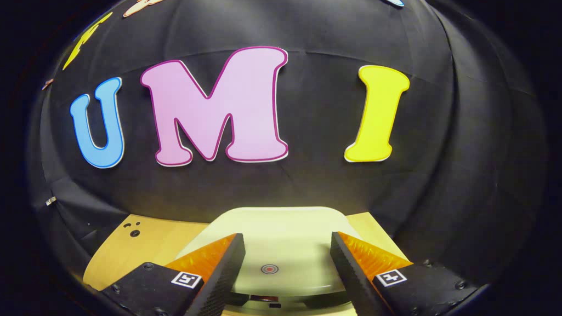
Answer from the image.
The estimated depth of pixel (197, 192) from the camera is 0.48 m.
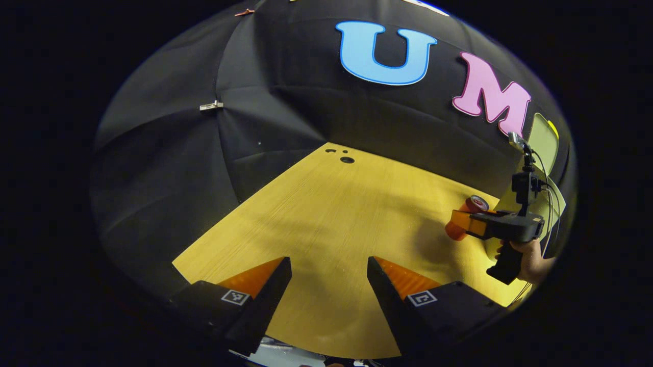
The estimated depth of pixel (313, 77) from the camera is 0.48 m.
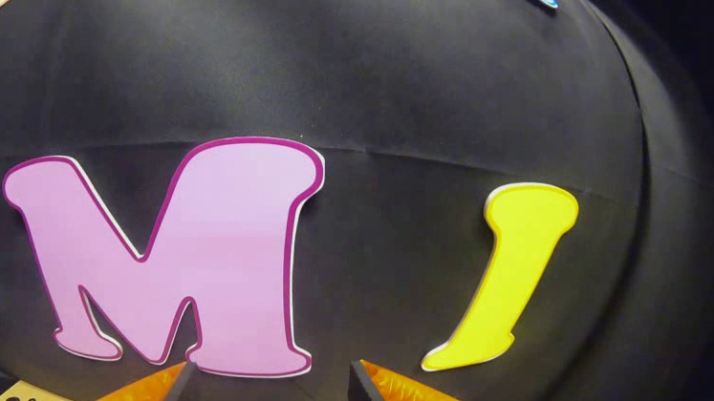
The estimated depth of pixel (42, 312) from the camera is 0.21 m.
